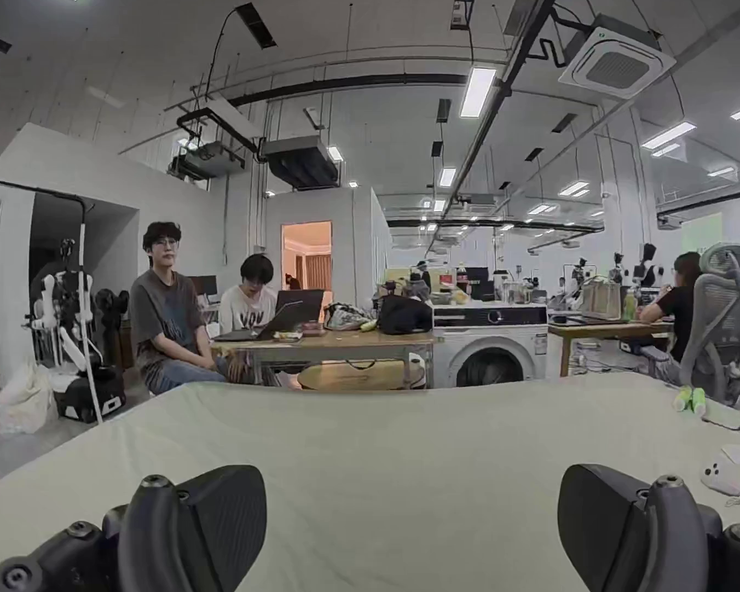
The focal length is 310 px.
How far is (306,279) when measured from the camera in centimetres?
680.0

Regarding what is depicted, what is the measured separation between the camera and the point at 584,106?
17.363 ft

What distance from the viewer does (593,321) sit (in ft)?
4.437

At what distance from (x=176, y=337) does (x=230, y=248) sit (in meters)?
5.000

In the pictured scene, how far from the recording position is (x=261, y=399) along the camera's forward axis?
1032 mm

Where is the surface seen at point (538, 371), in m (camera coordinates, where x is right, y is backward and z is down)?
(0.840, -1.376, 0.371)

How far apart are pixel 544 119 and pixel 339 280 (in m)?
6.475

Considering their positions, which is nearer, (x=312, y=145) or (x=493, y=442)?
(x=493, y=442)

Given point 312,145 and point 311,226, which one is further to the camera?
point 311,226

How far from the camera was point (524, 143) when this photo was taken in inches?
295.55

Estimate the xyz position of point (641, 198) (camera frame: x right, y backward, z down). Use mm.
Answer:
(5698, -4762, -2286)

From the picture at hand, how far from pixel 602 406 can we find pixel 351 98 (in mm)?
7254

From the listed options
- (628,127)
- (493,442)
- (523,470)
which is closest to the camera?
(523,470)

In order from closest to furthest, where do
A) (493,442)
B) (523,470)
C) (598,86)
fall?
(523,470) < (493,442) < (598,86)

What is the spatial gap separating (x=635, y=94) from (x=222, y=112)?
516.6cm

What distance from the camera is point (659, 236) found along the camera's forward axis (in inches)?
186.37

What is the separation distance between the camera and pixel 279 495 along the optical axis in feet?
1.573

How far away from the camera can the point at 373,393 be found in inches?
43.60

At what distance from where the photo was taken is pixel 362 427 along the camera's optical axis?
79.8cm

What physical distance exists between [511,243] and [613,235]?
9.883ft

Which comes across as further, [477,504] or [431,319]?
[431,319]

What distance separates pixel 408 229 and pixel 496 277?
7.041 m

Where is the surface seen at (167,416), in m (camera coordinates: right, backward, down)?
(-0.648, -0.805, 0.355)
